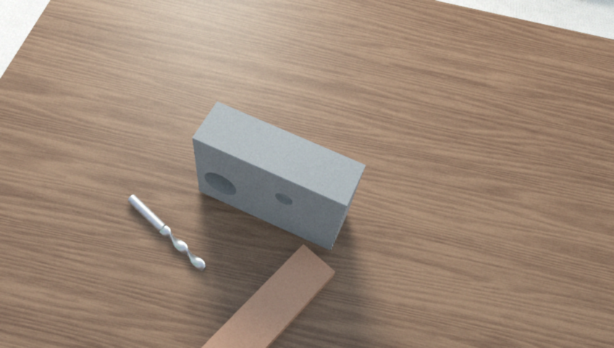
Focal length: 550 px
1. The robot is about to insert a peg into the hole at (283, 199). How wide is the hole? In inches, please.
0.6 inches
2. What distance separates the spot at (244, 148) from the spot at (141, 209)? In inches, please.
4.2 inches
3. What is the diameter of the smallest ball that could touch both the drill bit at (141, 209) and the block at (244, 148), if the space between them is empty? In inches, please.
1.6 inches
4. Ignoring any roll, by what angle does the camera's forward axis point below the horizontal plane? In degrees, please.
59 degrees
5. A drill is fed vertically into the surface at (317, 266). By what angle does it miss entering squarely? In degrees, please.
0 degrees
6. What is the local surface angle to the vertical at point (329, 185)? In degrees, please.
90 degrees
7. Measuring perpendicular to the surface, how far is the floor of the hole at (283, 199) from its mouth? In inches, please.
0.2 inches
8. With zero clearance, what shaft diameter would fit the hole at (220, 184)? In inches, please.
1.1 inches
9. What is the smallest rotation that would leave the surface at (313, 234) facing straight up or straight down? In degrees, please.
90 degrees
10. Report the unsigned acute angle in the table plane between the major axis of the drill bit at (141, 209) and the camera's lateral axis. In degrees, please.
42 degrees
